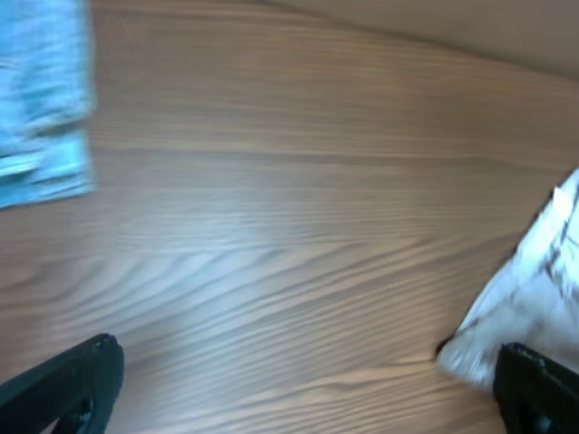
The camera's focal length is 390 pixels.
Question: Guess how far pixel (3, 71) is from the lens. Report lengths in inches. Leave out the unit.
Answer: 9.3

Question: Guess how far pixel (183, 332) is from the lens. Report lengths in inches. Leave out the unit.
Answer: 12.3

Question: Guess how far pixel (420, 371) is from the lens. Report lengths in inches. Leave out the unit.
Answer: 15.4

Question: Guess how far pixel (462, 103) is from the lens. Report lengths in inches. Leave out the unit.
Answer: 20.0

